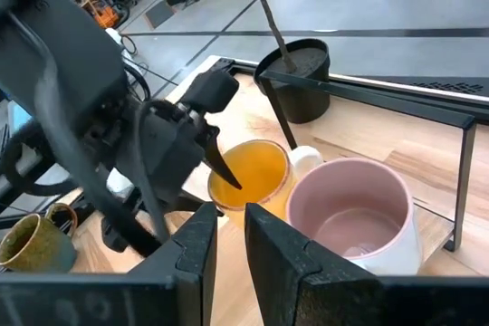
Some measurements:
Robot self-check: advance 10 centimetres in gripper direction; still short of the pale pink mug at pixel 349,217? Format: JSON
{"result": true}

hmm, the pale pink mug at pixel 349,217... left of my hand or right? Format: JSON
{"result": "right"}

